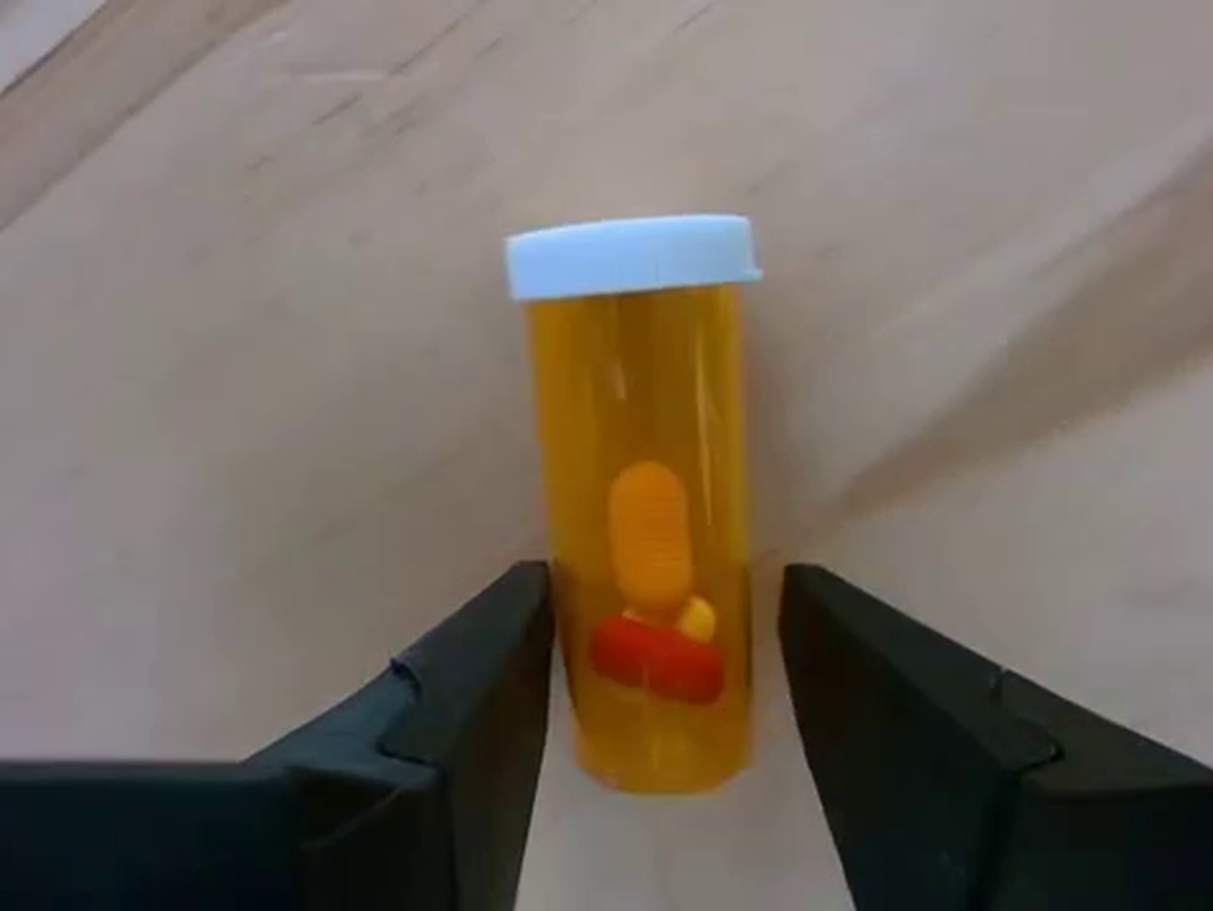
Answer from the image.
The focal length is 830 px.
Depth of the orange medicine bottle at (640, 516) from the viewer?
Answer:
It's roughly 9.2 cm from the lens.
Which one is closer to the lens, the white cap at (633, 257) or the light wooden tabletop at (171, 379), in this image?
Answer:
The nearer one is the white cap.
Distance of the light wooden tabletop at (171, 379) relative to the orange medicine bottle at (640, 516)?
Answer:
roughly 6.6 cm
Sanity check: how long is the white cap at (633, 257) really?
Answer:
Roughly 2.6 cm at its longest.
